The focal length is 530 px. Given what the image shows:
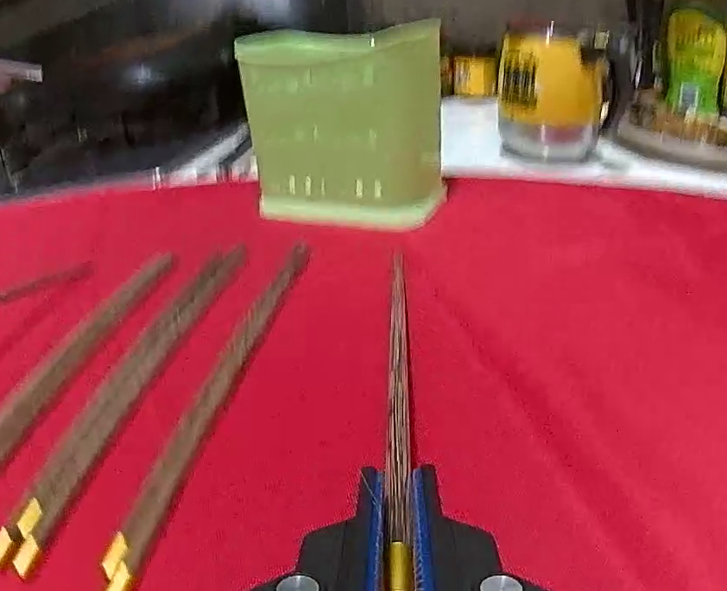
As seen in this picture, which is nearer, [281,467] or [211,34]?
[281,467]

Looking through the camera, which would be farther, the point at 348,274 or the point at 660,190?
the point at 660,190

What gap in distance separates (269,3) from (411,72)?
62.9cm

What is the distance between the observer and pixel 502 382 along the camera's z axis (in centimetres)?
22.5

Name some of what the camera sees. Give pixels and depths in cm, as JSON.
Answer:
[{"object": "green perforated utensil holder", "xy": [340, 123], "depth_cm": 35.4}, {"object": "yellow mug", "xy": [549, 95], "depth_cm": 44.2}]

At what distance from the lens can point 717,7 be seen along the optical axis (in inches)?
23.48

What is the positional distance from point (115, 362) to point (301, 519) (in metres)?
0.15

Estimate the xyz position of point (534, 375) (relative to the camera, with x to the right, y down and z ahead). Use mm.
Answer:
(76, 35, 226)

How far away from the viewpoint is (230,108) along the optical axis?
0.77 m

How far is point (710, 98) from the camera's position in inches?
25.91

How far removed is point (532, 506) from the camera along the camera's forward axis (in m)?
0.17

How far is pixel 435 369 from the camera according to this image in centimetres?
23.7

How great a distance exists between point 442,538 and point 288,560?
94 millimetres

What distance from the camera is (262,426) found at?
0.22m

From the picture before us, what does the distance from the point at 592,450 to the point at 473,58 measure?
0.71 m

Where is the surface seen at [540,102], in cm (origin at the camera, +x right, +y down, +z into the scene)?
(15.9, -18.1, 44.8)

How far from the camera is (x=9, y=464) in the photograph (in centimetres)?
20.5

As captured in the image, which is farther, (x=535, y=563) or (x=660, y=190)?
(x=660, y=190)
